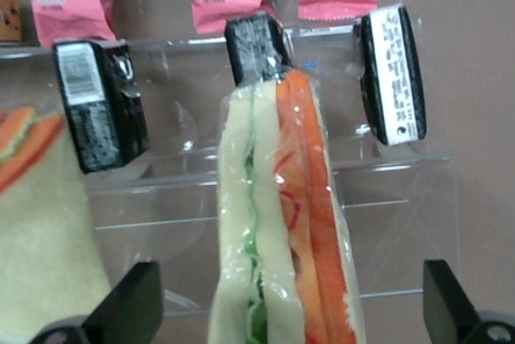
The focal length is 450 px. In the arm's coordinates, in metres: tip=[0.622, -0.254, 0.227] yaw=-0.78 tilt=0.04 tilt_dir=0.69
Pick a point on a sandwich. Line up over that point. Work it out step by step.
Sandwich: at (26, 270)
Spot straight below the gripper: (299, 243)
Error right in the image ≈ -0.112 m
Error up in the image ≈ -0.011 m
Image right, in the arm's axes = (cos(yaw), sin(yaw)) = (cos(-0.78), sin(-0.78)) = (0.711, -0.703)
Image up, in the arm's axes = (-sin(yaw), cos(yaw)) = (0.703, 0.711)
Move = error right * image right + error up * image up = -0.112 * (0.711, -0.703) + (-0.011) * (0.703, 0.711) = (-0.087, 0.071) m
New position = tip + move = (0.622, -0.254) + (-0.087, 0.071) = (0.535, -0.183) m
Length of the move = sqrt((-0.087)^2 + 0.071^2) = 0.112 m
Lined up before the move (within 0.02 m)? 0.112 >= 0.02, so no
